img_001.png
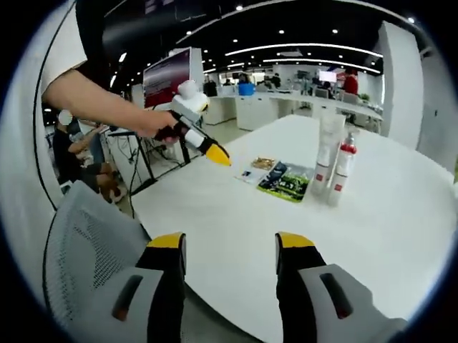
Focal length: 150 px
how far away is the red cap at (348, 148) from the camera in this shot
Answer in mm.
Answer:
~229 mm
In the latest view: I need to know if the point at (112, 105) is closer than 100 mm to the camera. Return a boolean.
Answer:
False
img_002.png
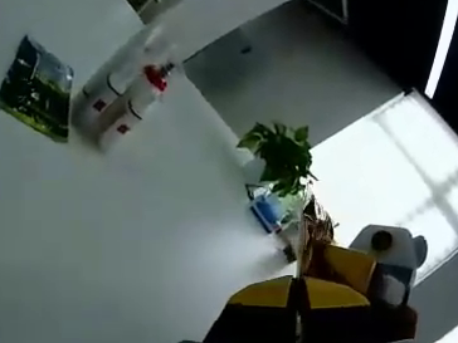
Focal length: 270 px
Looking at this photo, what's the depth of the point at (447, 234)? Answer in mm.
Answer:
~1794 mm
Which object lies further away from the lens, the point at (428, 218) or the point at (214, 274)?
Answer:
The point at (428, 218)
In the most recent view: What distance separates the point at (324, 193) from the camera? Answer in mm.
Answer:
~2418 mm
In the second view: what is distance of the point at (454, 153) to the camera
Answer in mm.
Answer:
~1951 mm
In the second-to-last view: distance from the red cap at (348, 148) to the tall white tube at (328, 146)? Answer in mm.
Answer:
~44 mm
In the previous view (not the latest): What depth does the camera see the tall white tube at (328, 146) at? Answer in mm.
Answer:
~258 mm
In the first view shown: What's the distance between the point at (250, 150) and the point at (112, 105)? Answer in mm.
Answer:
~459 mm
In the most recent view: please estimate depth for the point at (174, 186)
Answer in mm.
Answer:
~512 mm
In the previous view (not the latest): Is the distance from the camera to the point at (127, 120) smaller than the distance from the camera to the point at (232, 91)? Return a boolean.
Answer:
True
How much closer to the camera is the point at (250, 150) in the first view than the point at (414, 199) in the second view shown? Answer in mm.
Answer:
1483 mm
